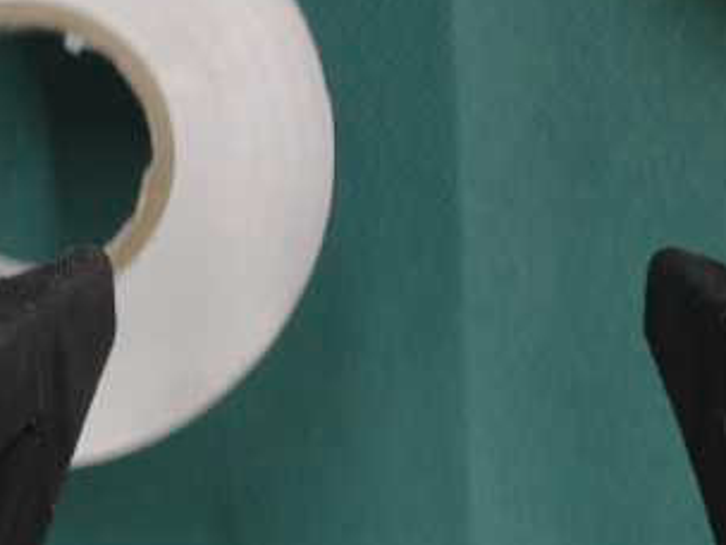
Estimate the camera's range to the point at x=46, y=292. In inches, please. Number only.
5.7
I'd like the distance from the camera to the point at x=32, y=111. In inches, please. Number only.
7.9
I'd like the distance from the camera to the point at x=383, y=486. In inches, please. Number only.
8.3
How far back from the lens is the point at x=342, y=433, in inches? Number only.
8.2
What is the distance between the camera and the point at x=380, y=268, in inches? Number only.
8.1
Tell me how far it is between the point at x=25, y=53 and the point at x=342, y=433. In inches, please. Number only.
2.6
